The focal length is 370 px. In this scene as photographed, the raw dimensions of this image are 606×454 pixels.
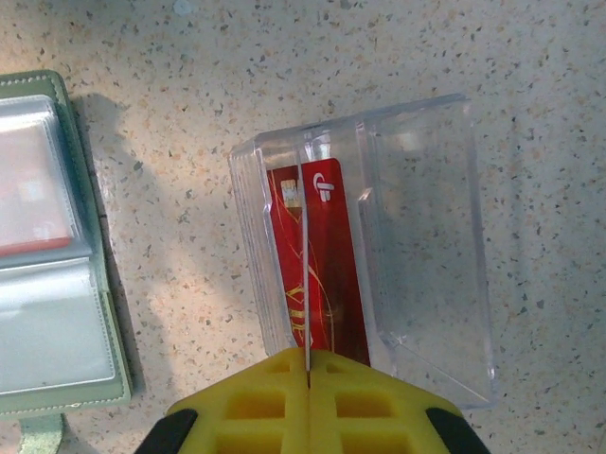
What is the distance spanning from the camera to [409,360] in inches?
7.39

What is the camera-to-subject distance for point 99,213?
17.4cm

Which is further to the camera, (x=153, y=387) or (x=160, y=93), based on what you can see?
(x=153, y=387)

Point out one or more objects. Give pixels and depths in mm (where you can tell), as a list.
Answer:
- thin card (305, 246)
- red credit card (336, 274)
- clear plastic box (426, 237)
- holder (57, 313): 173 mm

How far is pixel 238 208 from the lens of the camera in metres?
0.17

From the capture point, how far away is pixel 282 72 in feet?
0.54

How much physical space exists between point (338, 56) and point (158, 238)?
0.389ft

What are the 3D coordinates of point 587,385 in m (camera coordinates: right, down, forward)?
(0.148, 0.081, 0.192)

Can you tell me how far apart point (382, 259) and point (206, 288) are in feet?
0.28

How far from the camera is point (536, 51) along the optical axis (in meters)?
0.17

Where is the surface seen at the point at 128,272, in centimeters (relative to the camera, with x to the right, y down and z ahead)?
(-8.5, 2.0, 17.9)

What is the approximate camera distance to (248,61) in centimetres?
16.5

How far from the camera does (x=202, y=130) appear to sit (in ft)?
0.56

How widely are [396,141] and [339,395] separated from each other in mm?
130

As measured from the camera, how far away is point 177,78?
0.543 ft

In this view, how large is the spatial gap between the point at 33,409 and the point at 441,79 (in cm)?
24.9

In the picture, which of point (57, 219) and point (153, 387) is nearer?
point (57, 219)
